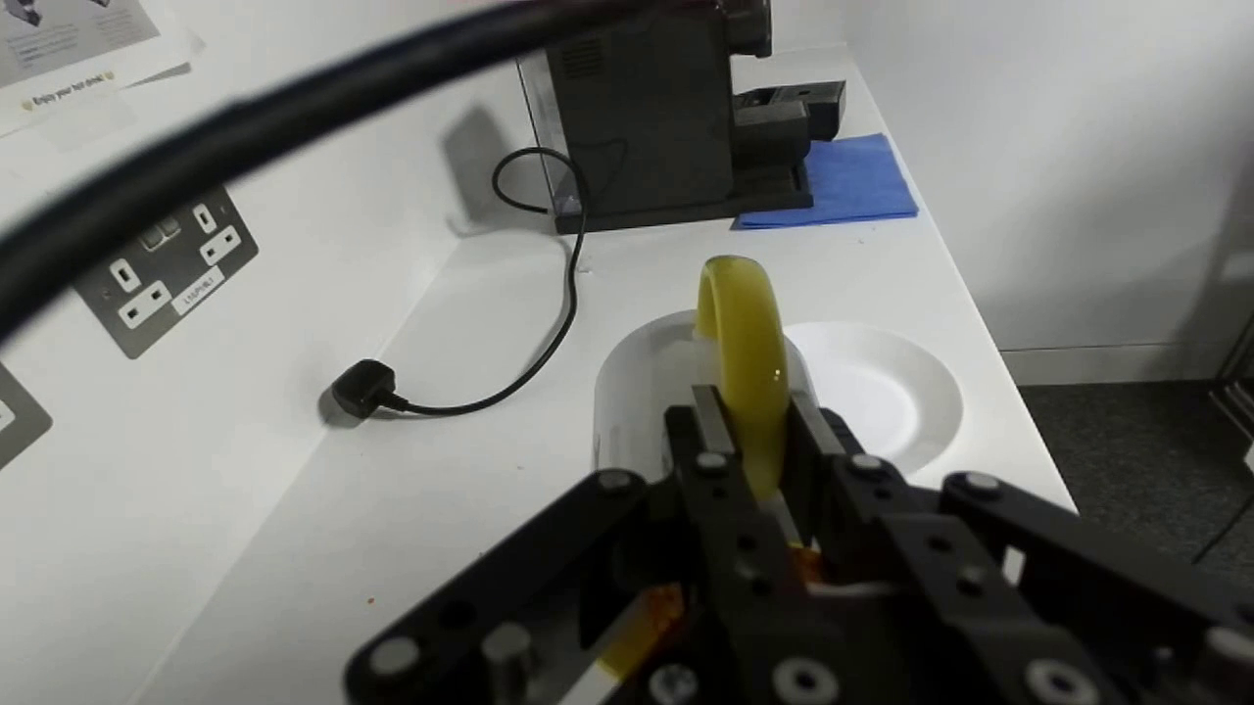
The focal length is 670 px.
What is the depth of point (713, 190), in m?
0.802
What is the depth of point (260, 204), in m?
0.548
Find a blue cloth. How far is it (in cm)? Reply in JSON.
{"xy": [859, 189], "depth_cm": 79.8}
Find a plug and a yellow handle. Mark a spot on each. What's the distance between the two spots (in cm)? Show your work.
Plug: pixel (363, 388), depth ~ 58.4 cm
Yellow handle: pixel (738, 311), depth ~ 15.7 cm
Offset across the image ~ 25.2 cm
Depth offset = 58.4 - 15.7 = 42.7 cm
Distance = sqrt(offset across the image**2 + depth offset**2) = sqrt(25.2**2 + 42.7**2) = 49.6 cm
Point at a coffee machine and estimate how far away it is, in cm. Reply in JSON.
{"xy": [686, 150], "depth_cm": 77.1}
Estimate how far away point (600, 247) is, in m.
0.808
